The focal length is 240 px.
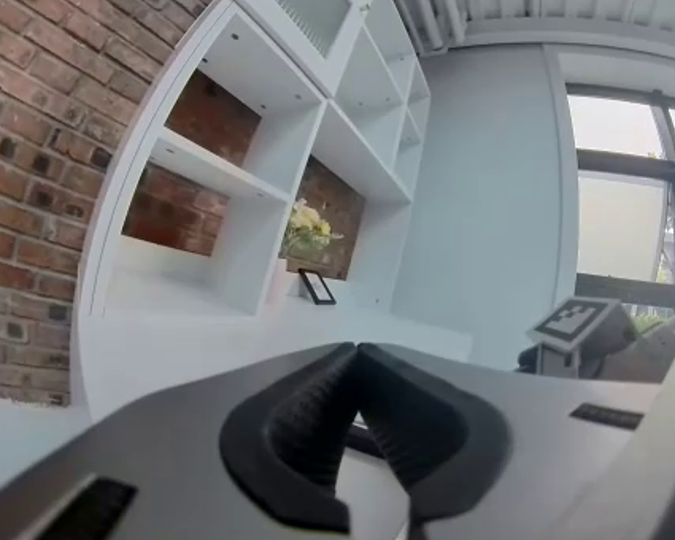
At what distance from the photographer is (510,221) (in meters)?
1.018

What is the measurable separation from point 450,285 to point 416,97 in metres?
1.008

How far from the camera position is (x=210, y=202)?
60.6 centimetres

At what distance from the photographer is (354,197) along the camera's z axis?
118.0cm

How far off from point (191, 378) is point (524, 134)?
5.423ft

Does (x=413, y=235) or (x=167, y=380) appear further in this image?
(x=413, y=235)

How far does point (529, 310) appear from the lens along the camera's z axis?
950mm

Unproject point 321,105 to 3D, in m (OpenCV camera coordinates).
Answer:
(-0.039, -0.349, 0.436)

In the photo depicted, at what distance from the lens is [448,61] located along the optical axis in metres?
1.229

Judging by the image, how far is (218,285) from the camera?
1.735ft

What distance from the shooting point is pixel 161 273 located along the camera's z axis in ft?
1.548

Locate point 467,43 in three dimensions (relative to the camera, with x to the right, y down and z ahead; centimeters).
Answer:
(95.1, -160.8, 110.8)

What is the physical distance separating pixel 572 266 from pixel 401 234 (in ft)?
2.841

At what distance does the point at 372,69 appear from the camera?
24.41 inches

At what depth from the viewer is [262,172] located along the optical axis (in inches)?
19.75

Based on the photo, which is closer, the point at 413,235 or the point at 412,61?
the point at 412,61

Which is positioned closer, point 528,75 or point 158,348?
point 158,348

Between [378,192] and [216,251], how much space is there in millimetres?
713

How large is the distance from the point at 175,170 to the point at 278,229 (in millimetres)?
261

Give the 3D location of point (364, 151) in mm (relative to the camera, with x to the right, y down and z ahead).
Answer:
(80, -354, 657)

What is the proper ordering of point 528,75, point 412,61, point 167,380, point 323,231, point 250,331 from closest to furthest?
point 167,380 < point 250,331 < point 323,231 < point 412,61 < point 528,75

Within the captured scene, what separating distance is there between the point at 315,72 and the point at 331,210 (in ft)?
2.256

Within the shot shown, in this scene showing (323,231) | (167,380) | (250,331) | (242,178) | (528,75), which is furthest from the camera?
(528,75)
